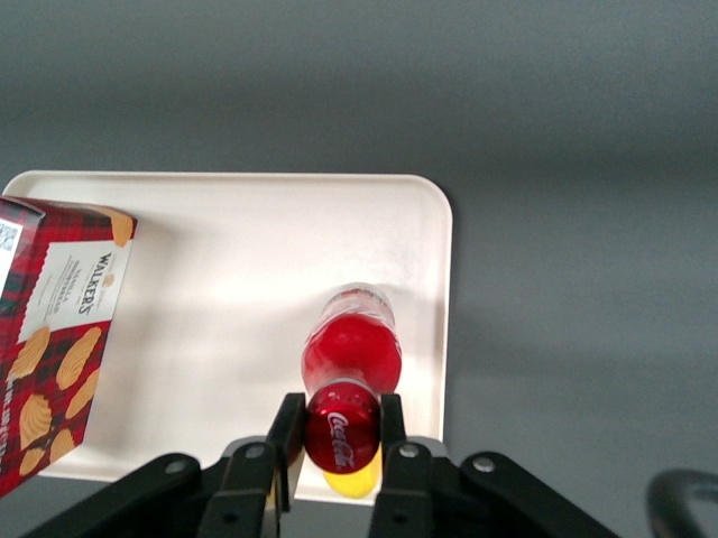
### what depth is the bottle at 349,356 at
17.7 centimeters

### Depth-wise, point 398,506 or point 191,303: which comes first?
point 398,506

### I'd like the distance from the camera to the tray at 224,279.
35.9 centimeters

### What's the range from the camera to point 213,364?
36.3 centimeters

### Tell me the distance from the viewpoint to point 236,473.
10.0 centimeters

### Between the bottle at 349,356 and the tray at 224,279, how far is it?
21.4 centimeters

### Which of the two, point 278,158 or point 393,345, is further from the camera?
point 278,158

